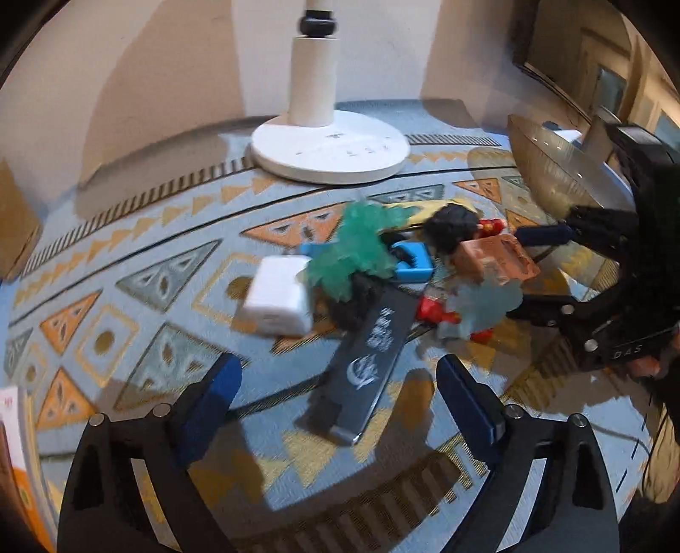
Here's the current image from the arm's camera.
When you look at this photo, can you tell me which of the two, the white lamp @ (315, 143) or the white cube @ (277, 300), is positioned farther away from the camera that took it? The white lamp
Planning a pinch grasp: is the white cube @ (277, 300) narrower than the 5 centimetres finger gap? Yes
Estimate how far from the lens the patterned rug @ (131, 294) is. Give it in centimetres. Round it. Around 13 centimetres
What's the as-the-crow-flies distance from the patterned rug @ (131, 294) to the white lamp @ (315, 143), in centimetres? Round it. Around 19 centimetres
